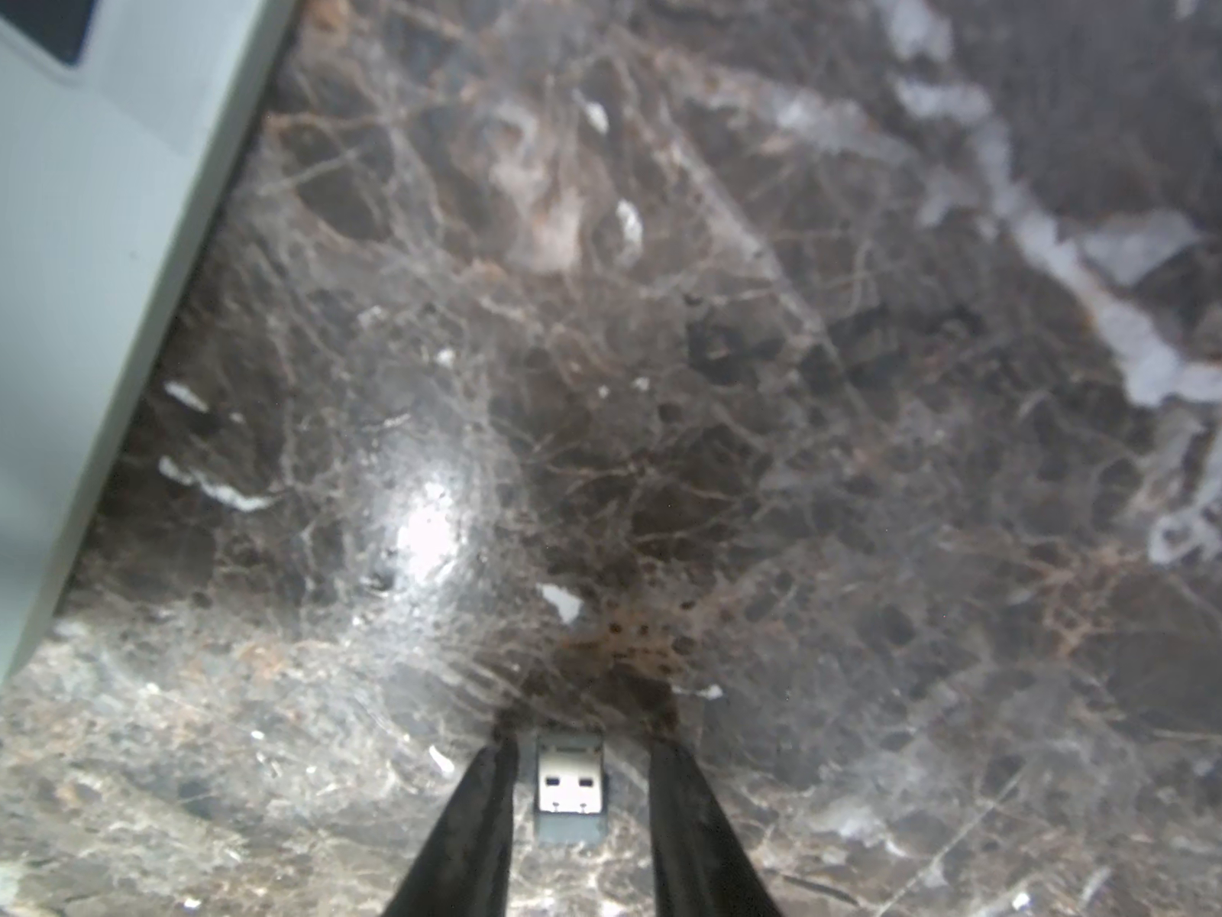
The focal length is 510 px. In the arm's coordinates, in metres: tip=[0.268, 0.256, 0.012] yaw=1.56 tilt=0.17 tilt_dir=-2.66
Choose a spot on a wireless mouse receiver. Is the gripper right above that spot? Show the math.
Wireless mouse receiver: pixel (567, 787)
Where the gripper would land: (577, 765)
Offset right in the picture ~ -0.001 m
Offset up in the picture ~ -0.005 m
Picture right, in the arm's axes = (cos(yaw), sin(yaw)) = (cos(1.56), sin(1.56)) = (0.011, 1.000)
Picture up, in the arm's axes = (-sin(yaw), cos(yaw)) = (-1.000, 0.011)
Move = offset right * picture right + offset up * picture up = -0.001 * (0.011, 1.000) + (-0.005) * (-1.000, 0.011) = (0.005, -0.001) m
Goal = tip + move = (0.268, 0.256) + (0.005, -0.001) = (0.273, 0.255) m
Length of the move = sqrt(0.005**2 + (-0.001)**2) = 0.005 m
Lined up (within 0.02 m)? 0.005 < 0.02, so yes
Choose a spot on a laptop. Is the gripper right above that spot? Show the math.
Laptop: pixel (7, 316)
Where the gripper would land: (577, 765)
Offset right in the picture ~ -0.073 m
Offset up in the picture ~ 0.074 m
Picture right, in the arm's axes = (cos(yaw), sin(yaw)) = (cos(1.56), sin(1.56)) = (0.011, 1.000)
Picture up, in the arm's axes = (-sin(yaw), cos(yaw)) = (-1.000, 0.011)
Move = offset right * picture right + offset up * picture up = -0.073 * (0.011, 1.000) + 0.074 * (-1.000, 0.011) = (-0.075, -0.072) m
Goal = tip + move = (0.268, 0.256) + (-0.075, -0.072) = (0.193, 0.184) m
Length of the move = sqrt((-0.075)**2 + (-0.072)**2) = 0.104 m
Lined up (within 0.02 m)? 0.104 >= 0.02, so no
